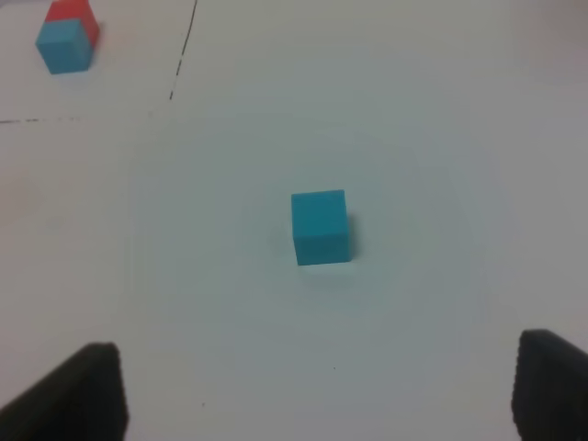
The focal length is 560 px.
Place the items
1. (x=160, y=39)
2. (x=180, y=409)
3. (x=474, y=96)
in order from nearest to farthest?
(x=180, y=409) < (x=474, y=96) < (x=160, y=39)

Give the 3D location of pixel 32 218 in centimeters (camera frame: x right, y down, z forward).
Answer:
(-22.6, -0.3, 48.5)

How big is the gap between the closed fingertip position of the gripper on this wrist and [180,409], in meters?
0.283

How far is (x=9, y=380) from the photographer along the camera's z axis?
0.394 metres

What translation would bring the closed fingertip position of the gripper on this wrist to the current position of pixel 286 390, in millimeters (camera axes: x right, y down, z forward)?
(-9, 84, 257)

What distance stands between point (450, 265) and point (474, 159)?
0.117 meters

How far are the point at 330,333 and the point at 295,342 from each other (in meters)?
0.026

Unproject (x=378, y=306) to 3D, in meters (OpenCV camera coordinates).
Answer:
(0.060, 0.062, 0.410)

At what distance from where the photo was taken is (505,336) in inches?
15.24

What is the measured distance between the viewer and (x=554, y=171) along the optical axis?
1.564 ft

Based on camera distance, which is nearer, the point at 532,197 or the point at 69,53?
the point at 532,197

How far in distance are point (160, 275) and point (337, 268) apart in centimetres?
13.9

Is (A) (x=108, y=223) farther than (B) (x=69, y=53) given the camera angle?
No

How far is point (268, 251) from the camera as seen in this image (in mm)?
449

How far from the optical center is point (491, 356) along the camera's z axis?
37.9 cm

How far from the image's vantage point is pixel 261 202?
1.578 ft

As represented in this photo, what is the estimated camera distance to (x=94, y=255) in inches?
18.01

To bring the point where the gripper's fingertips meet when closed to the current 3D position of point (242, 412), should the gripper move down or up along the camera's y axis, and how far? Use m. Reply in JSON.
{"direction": "down", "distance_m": 0.096}

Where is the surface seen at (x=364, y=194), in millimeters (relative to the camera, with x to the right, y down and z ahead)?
(58, -23, 478)

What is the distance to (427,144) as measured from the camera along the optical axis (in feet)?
1.669

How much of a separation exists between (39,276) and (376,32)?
0.424m

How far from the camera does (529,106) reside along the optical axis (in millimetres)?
530

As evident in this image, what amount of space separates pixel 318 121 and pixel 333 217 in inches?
6.22

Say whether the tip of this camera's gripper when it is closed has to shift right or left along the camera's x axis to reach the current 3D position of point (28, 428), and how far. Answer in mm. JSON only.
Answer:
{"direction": "left", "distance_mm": 43}

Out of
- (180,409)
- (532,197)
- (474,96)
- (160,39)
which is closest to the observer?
(180,409)

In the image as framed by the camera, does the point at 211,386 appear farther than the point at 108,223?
No

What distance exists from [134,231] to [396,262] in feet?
0.712
